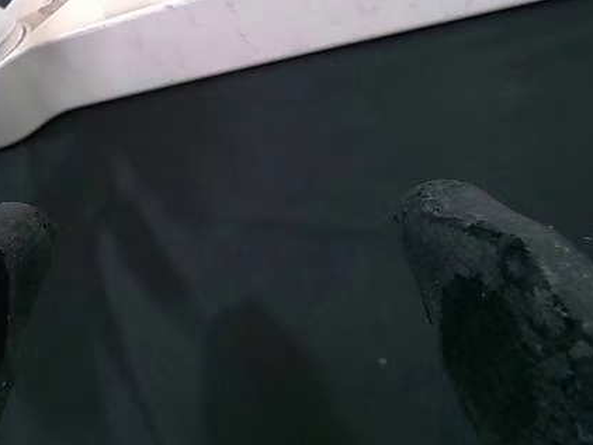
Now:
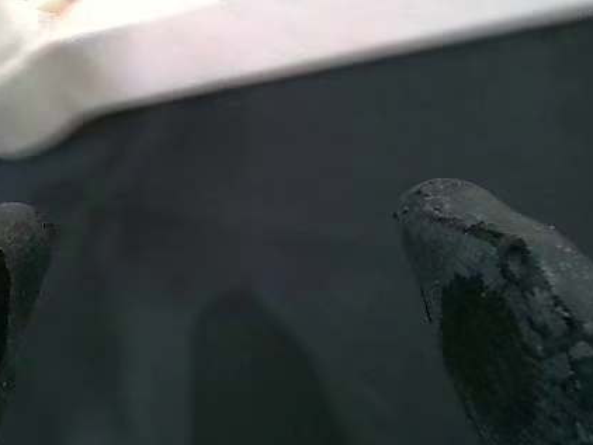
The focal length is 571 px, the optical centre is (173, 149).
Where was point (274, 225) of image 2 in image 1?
[273, 207]
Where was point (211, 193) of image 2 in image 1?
[214, 182]
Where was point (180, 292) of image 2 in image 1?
[191, 267]
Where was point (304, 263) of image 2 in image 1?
[300, 237]
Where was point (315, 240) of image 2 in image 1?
[309, 218]
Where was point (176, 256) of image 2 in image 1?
[185, 237]
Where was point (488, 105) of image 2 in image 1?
[454, 100]
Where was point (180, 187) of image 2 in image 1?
[185, 178]
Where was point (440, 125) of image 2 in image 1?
[414, 117]
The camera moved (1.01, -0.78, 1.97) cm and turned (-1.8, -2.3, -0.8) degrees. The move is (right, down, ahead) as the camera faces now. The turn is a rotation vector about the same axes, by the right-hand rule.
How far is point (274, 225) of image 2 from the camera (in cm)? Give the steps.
Same point in image 1: (273, 207)
Lens distortion: small
With the camera's turn undone = (273, 207) rotated by (1.8, 2.3, 0.8) degrees = (296, 191)
Shift in y = 191 - 225 = -34 px
Pixels from centre = 191 - 149 = 42 px
Depth = (focal length * move down - pixels from centre * move ahead) / shift = (571 * (-0.78) - 42 * 1.97) / (-34) = (-445.38 - 82.74) / (-34) = -528.12 / (-34) = 15.5 cm
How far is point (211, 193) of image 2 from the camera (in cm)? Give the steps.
Same point in image 1: (214, 182)
Lens distortion: small
With the camera's turn undone = (214, 182) rotated by (1.8, 2.3, 0.8) degrees = (237, 165)
Shift in y = 165 - 193 = -28 px
Pixels from centre = 165 - 149 = 16 px
Depth = (focal length * move down - pixels from centre * move ahead) / shift = (571 * (-0.78) - 16 * 1.97) / (-28) = (-445.38 - 31.52) / (-28) = -476.9 / (-28) = 17.0 cm
